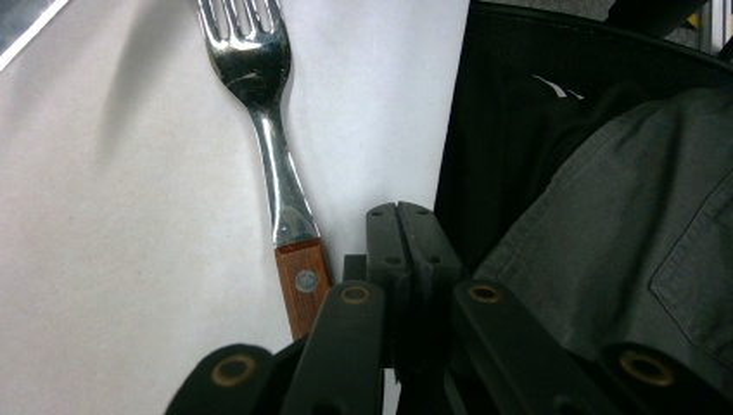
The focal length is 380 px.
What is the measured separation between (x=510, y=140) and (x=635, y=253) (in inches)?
3.24

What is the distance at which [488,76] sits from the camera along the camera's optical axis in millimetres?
214

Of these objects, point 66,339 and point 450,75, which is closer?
point 66,339

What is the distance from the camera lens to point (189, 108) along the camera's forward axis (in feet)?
0.365

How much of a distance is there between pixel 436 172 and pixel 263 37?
6.8 cm

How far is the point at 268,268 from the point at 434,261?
5.3cm

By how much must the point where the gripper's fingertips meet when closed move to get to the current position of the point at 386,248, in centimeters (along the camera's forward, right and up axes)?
(-3.1, -0.5, -0.1)

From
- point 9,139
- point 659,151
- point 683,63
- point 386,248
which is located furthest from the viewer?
point 683,63

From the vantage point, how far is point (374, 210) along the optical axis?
10.7 cm

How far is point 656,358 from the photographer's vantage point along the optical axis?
0.056 m

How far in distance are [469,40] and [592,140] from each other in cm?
13.0

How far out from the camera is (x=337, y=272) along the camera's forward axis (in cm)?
10.3

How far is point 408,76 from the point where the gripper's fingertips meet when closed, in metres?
0.051

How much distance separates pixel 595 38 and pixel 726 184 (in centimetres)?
17.4

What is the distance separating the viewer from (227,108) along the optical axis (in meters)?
0.113

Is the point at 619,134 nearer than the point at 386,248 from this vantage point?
No

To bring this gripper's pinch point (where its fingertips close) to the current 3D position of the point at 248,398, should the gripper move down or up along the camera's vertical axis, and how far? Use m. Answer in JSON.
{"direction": "down", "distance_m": 0.018}

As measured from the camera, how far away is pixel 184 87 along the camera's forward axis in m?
0.112

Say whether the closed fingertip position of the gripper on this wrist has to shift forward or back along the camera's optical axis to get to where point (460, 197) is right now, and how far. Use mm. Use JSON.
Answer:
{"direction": "forward", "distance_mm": 64}

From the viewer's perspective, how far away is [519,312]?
0.064 metres

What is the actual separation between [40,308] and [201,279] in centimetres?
4.1

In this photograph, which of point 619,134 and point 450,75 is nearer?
point 450,75

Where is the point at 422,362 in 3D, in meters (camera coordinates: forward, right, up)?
(0.080, 0.012, -0.033)

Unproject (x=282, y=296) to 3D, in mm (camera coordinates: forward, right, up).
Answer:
(108, -24, -25)

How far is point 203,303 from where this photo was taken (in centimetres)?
10.5

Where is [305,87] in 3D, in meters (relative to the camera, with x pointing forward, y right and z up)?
(0.117, -0.019, 0.038)

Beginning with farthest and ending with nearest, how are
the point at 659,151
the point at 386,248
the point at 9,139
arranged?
the point at 659,151
the point at 9,139
the point at 386,248
